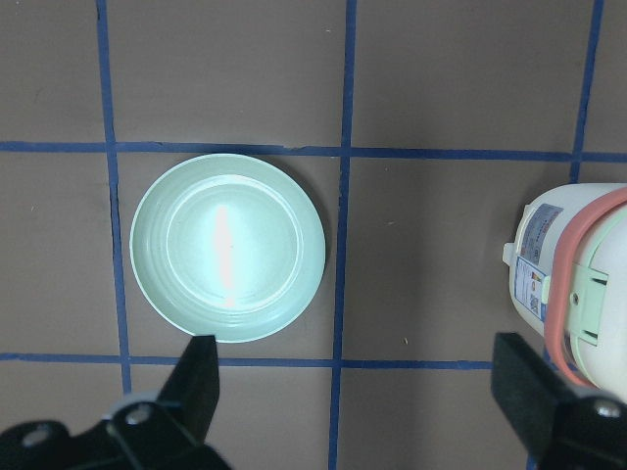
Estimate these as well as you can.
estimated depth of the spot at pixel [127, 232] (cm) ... 48.5
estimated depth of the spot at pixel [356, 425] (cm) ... 51.8
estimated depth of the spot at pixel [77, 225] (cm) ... 48.4
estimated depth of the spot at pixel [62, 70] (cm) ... 46.1
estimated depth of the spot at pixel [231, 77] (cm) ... 46.4
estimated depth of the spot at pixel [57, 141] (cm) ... 47.1
